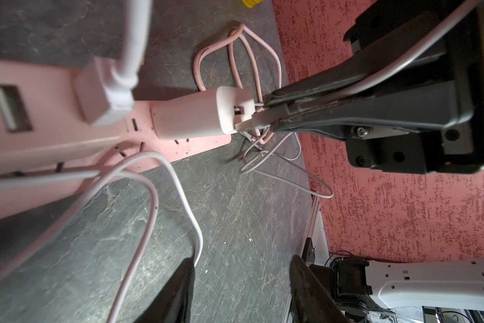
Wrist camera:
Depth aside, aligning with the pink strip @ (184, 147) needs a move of 48 millimeters to the left and 26 millimeters up.
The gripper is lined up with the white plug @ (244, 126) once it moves 2 millimeters to the right and 54 millimeters up.
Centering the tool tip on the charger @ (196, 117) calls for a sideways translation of 27 millimeters to the left.
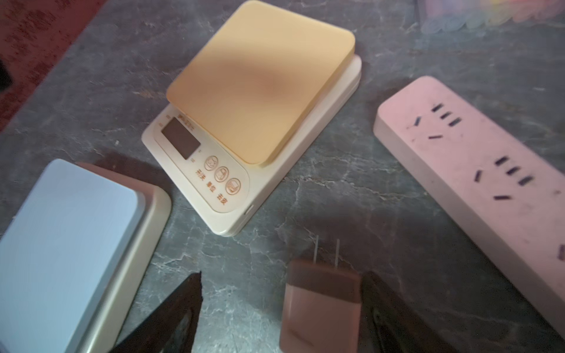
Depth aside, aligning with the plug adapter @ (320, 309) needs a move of 22 millimeters to the right and 22 millimeters down.
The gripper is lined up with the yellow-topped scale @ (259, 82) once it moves 17 millimeters to the left and 77 millimeters up.
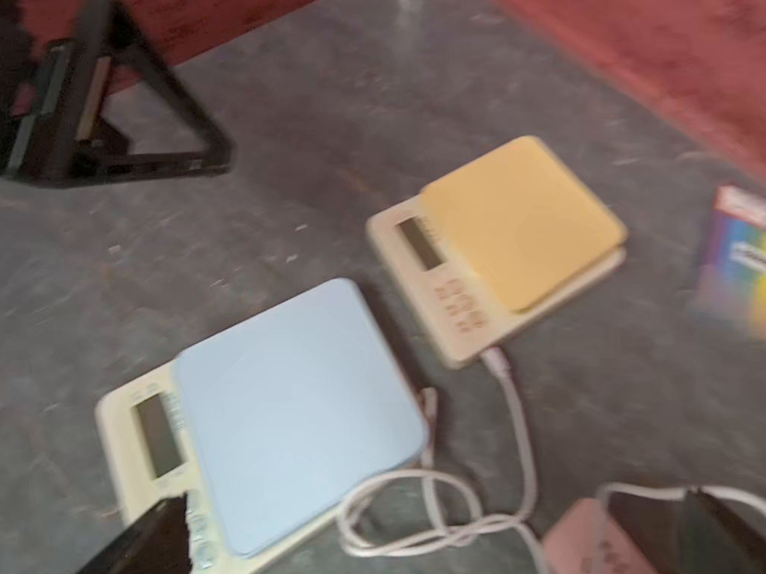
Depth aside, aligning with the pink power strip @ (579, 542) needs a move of 88 millimeters to the right and 188 millimeters down.
